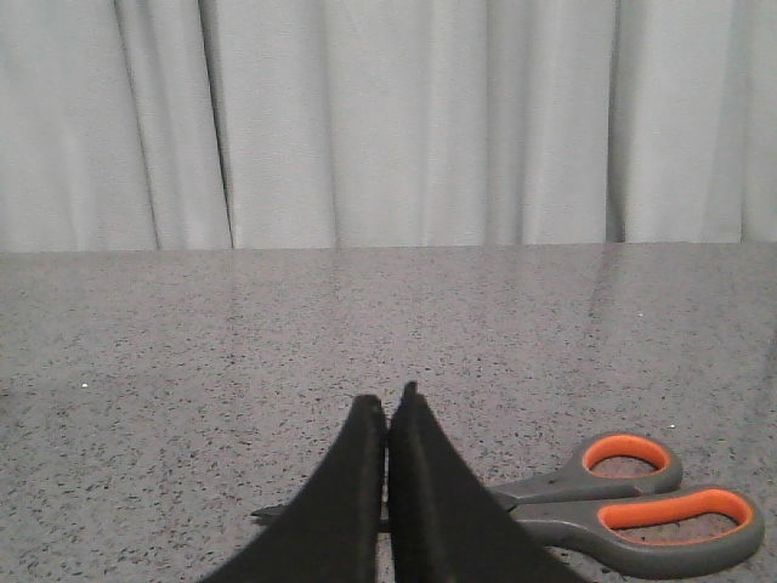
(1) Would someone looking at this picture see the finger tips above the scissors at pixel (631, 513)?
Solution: Yes.
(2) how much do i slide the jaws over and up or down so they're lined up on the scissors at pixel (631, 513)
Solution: 9.9 cm right, 10.5 cm down.
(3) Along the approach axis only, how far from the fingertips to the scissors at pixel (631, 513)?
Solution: Approximately 9.3 cm.
